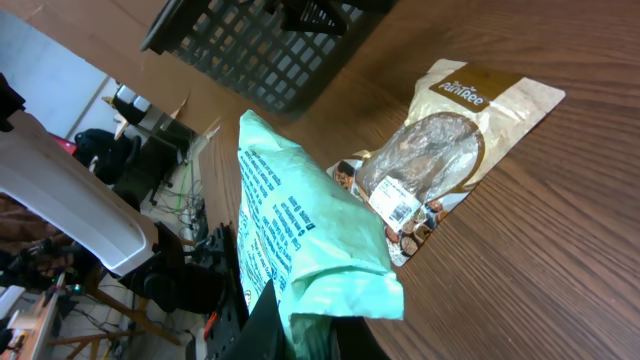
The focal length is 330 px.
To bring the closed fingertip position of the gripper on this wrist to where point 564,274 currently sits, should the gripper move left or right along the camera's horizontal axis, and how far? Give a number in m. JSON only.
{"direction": "right", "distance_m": 0.185}

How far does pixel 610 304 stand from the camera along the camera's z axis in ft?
0.709

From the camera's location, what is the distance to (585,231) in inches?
9.59

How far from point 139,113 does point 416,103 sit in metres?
1.403

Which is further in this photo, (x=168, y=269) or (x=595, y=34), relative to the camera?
(x=168, y=269)

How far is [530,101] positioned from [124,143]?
4485mm

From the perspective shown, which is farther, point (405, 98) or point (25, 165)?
point (405, 98)

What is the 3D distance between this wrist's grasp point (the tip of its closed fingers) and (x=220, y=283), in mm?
434

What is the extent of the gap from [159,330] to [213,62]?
2.091 meters

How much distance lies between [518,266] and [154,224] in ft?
1.348

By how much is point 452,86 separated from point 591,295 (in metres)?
0.229

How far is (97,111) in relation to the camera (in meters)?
4.069

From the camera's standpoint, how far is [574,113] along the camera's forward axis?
0.950 feet

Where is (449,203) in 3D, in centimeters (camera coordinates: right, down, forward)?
(13.3, 2.5, 32.5)

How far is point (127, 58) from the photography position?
2.681 feet

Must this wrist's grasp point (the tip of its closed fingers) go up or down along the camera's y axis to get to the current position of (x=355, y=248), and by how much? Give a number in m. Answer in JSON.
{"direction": "up", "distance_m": 0.019}

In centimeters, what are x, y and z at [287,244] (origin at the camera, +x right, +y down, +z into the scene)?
(-0.8, 1.7, 8.5)

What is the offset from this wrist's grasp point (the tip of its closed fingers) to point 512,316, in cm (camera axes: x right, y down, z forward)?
(15.2, 7.2, 15.5)

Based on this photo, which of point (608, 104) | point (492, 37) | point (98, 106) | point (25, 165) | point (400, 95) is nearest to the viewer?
point (608, 104)

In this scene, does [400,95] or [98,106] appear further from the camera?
[98,106]

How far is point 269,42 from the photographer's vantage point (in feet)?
1.737

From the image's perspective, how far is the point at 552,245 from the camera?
254mm

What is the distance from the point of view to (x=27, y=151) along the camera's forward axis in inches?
11.96

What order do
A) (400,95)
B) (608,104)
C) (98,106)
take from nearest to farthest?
(608,104) < (400,95) < (98,106)

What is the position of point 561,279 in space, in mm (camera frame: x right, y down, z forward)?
(183, 76, 240)

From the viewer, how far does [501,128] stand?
1.021 ft

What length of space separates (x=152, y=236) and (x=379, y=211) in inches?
11.11
